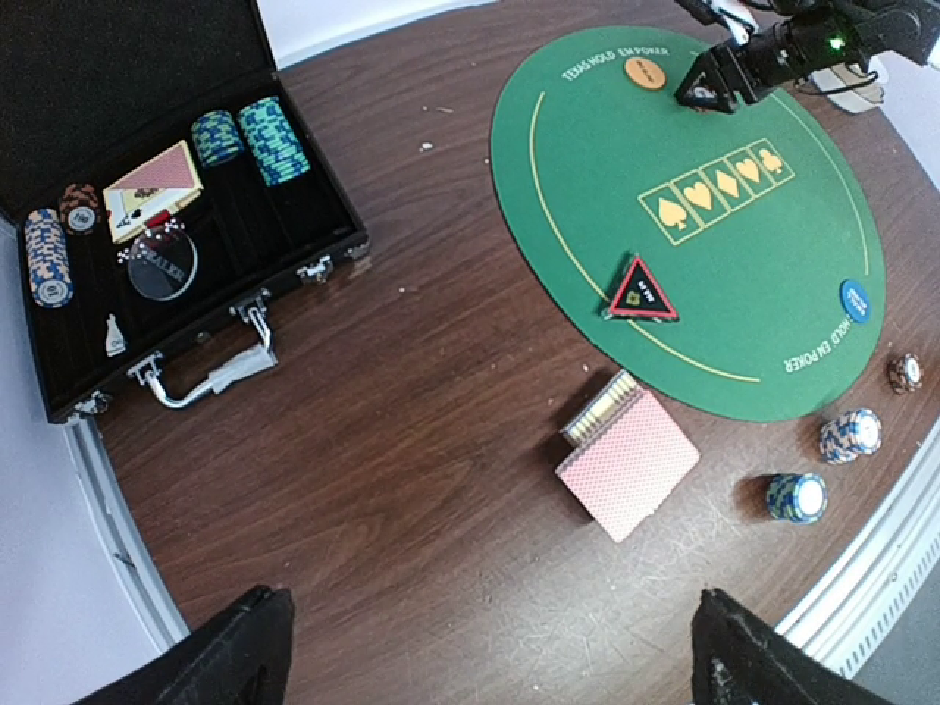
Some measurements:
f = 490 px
Does aligning the hand with the black-red triangle marker involve moving right?
A) Yes
B) No
A
How far is the black-red triangle marker in front of your fingers, counting only the gripper's forward direction?
A) 31.0 centimeters
B) 63.3 centimeters
A
